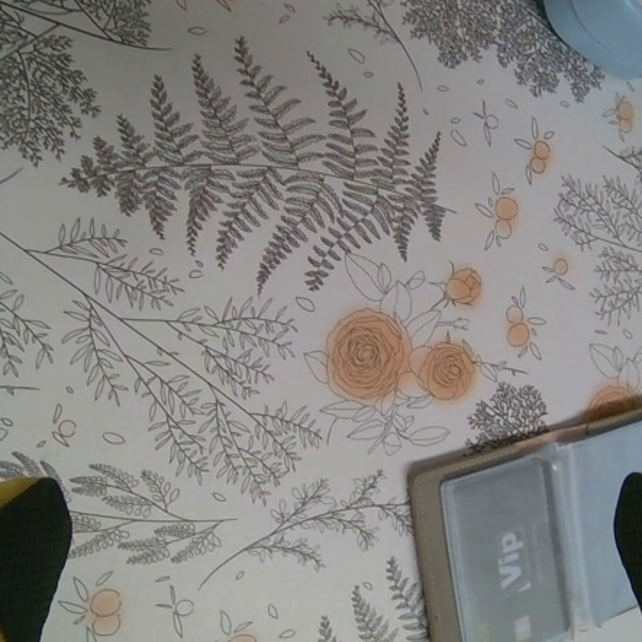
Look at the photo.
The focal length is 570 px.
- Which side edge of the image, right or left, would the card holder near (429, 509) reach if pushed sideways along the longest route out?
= left
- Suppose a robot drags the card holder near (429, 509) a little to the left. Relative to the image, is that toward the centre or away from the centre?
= toward the centre
